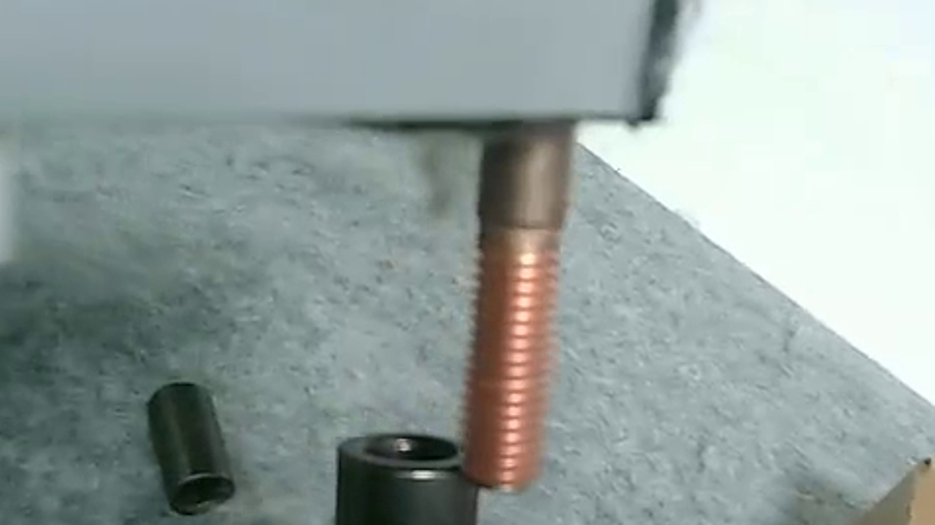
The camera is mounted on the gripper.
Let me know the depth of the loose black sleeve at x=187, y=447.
Estimated at 9.2 in.
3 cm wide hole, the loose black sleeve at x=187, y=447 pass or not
yep
